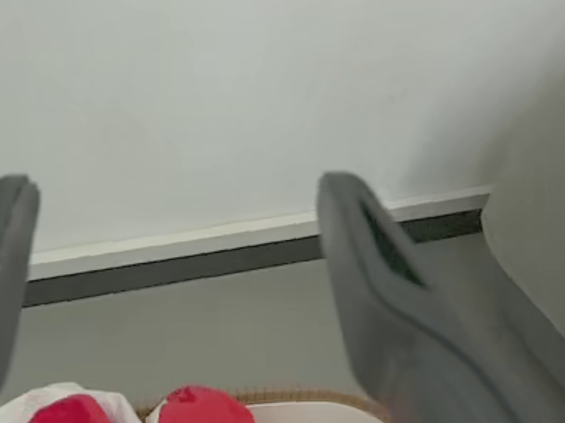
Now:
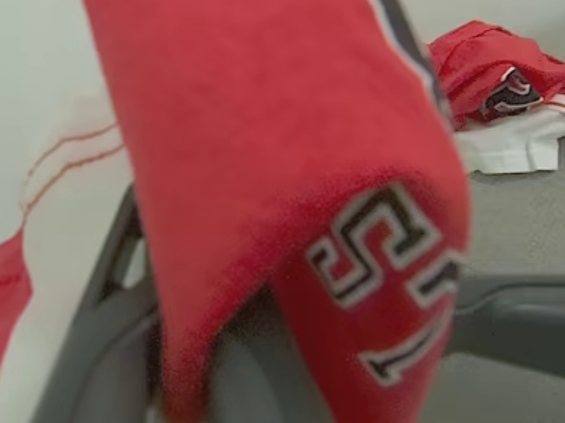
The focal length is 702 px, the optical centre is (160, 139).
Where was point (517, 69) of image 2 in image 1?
out of view
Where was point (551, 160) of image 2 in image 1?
out of view
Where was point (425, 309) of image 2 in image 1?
moved
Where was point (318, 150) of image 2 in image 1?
moved
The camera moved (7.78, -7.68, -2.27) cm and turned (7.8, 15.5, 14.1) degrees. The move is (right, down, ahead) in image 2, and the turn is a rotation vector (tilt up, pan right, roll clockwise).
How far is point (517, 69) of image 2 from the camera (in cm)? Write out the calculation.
Match in image 1: out of view, so can't triangulate
Depth ≈ 55.6 cm
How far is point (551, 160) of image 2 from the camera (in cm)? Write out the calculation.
Match in image 1: out of view, so can't triangulate
Depth ≈ 56.8 cm
